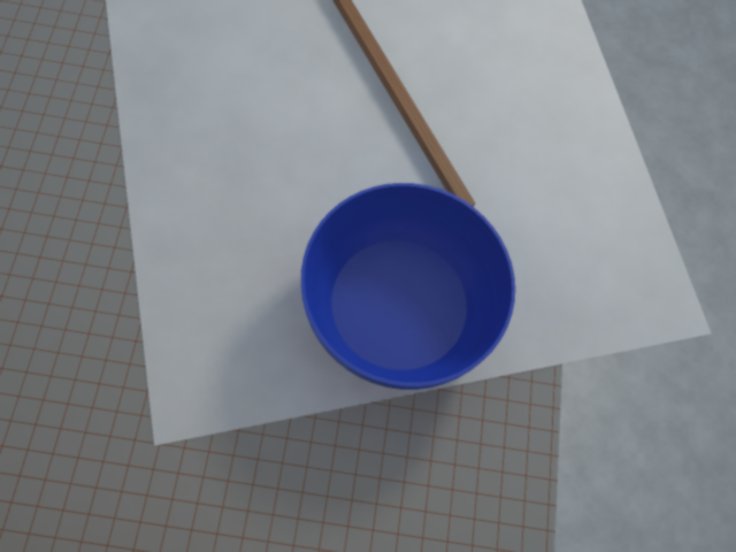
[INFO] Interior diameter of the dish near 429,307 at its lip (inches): 5.3
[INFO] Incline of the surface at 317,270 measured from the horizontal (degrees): 64
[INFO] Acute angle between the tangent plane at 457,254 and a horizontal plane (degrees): 52
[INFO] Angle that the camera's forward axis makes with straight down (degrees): 21
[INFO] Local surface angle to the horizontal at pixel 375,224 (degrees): 57
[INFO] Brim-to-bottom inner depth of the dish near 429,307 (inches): 2.0
